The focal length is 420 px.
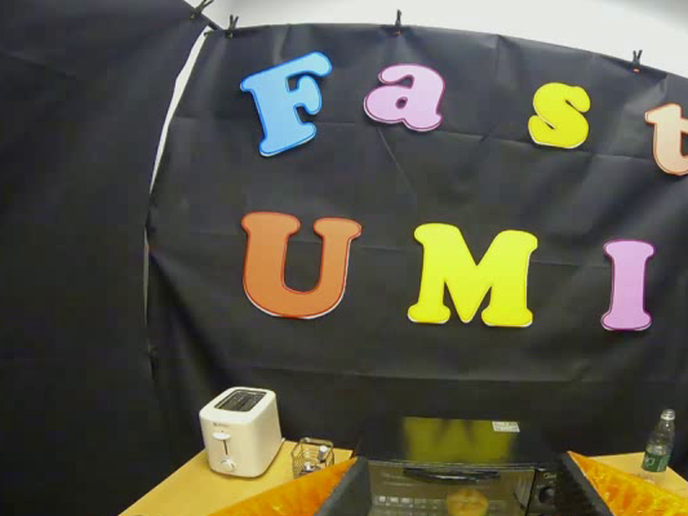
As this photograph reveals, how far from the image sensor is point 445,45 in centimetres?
101.5

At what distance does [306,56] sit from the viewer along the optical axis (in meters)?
1.059

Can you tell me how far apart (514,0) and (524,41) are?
0.718 feet

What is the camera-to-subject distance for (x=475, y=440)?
1.870 feet

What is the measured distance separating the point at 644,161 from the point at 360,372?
0.998m

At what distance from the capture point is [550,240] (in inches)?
36.88

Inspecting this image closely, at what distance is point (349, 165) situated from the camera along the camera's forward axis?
103.3cm

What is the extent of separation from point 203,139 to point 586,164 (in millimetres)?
1037

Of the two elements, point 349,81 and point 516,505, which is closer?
point 516,505

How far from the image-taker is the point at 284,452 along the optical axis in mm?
847

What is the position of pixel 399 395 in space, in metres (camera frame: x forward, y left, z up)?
(0.950, -0.121, -0.378)

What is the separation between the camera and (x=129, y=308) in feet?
3.058

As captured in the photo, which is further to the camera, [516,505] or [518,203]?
[518,203]

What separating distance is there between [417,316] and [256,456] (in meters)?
0.520

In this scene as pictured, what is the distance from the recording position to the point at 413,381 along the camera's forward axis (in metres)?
0.948

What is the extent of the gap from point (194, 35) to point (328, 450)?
126.6cm

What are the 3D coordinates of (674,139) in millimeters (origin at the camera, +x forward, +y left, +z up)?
(843, -887, 415)

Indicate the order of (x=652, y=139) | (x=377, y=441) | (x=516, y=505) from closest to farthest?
1. (x=516, y=505)
2. (x=377, y=441)
3. (x=652, y=139)

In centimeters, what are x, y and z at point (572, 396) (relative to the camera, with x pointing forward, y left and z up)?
(87.5, -56.2, -40.7)

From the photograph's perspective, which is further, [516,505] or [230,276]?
[230,276]

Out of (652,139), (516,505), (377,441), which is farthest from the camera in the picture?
(652,139)

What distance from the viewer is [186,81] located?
1.045 metres

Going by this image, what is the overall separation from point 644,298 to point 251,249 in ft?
3.379
